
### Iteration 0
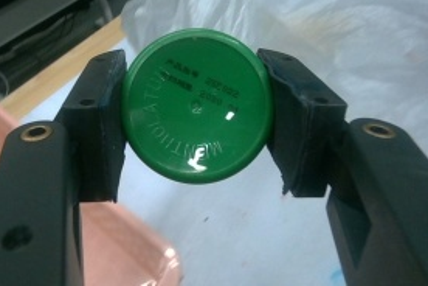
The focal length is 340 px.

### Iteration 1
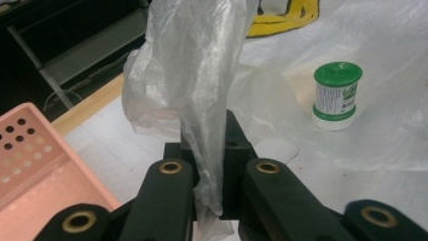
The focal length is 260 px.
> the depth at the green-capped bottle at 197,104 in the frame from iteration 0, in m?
About 0.099 meters
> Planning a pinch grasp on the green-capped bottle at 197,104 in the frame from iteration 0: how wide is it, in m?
About 0.043 meters
